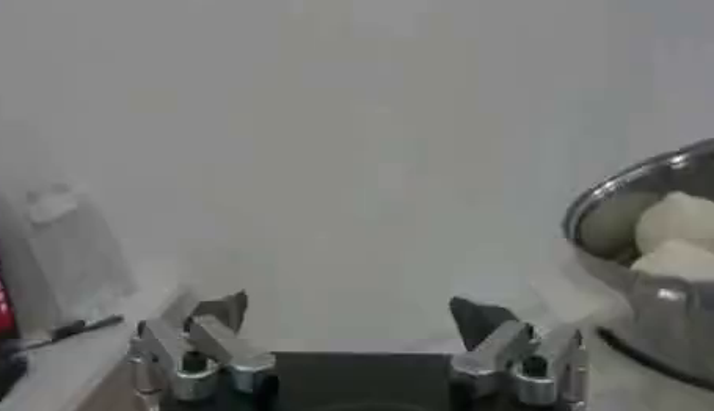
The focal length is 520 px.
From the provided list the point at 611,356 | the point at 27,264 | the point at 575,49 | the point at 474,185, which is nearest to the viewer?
the point at 611,356

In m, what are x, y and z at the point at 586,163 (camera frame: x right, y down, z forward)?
(0.305, -0.057, 0.709)

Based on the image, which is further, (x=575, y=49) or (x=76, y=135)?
(x=76, y=135)

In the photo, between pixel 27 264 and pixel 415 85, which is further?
pixel 27 264

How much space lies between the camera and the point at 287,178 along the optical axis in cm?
74.6

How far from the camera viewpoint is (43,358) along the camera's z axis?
2.151 ft

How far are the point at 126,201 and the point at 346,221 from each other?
0.339 metres

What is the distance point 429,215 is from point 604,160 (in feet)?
0.796

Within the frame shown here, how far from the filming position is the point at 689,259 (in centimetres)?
38.6

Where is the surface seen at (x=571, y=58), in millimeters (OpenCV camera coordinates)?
(274, -188, 668)

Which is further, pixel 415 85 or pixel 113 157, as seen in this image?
pixel 113 157

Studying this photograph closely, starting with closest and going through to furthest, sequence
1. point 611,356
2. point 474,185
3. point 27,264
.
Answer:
point 611,356, point 474,185, point 27,264

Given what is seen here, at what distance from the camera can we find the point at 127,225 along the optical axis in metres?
0.785

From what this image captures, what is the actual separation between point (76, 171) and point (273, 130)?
321 mm

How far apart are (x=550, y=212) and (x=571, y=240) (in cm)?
33.1

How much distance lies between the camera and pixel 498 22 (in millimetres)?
662

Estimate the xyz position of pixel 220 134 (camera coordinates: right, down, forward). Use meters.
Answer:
(-0.198, -0.103, 0.734)

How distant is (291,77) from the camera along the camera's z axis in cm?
70.3

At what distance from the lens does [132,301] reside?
773 mm

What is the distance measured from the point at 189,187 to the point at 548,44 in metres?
0.536

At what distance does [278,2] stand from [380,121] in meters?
0.211

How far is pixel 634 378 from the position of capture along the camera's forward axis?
37.9 cm

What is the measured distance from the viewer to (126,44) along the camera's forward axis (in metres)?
0.706
